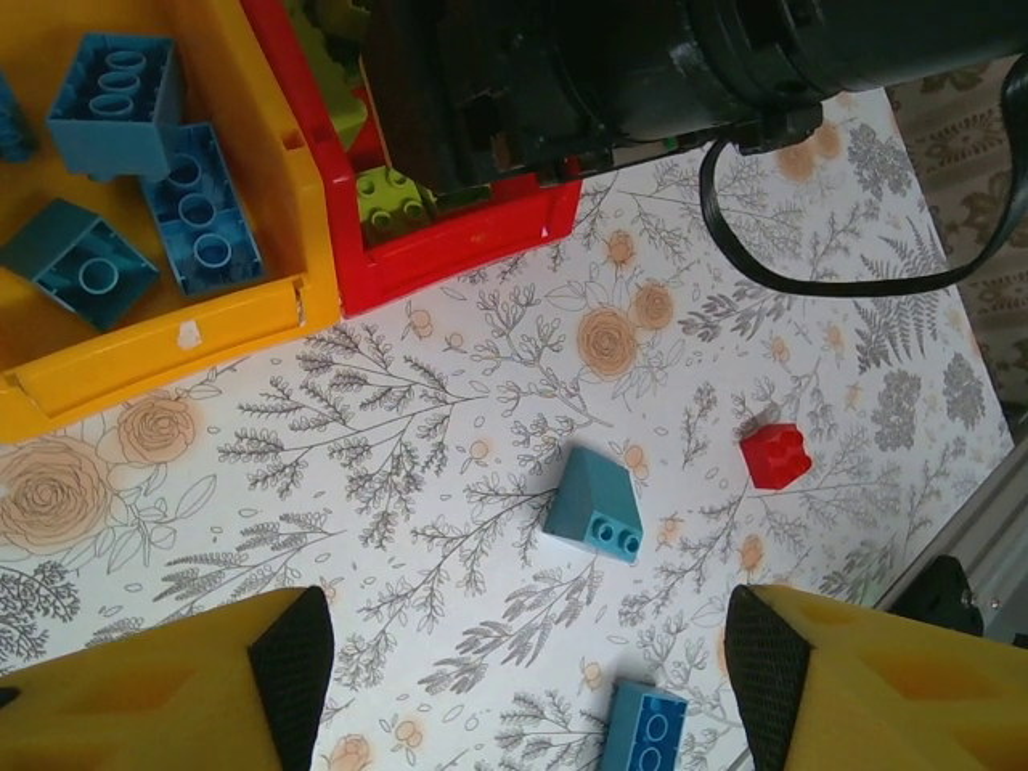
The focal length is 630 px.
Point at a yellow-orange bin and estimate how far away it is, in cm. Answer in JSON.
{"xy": [66, 370], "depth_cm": 19.7}
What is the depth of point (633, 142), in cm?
17.1
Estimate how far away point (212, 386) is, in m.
0.26
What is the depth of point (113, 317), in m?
0.23
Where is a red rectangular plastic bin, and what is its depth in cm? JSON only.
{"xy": [526, 216], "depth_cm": 28.5}
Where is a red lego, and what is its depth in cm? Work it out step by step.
Position in the image: (776, 456)
Endpoints: (765, 426), (788, 486)
Apparent span = sqrt((788 - 765)^2 + (486 - 426)^2) = 64 px
True span ≈ 3.8 cm
Distance = focal length * true span / apparent span = 630 * 3.8 / 64 = 37.4 cm
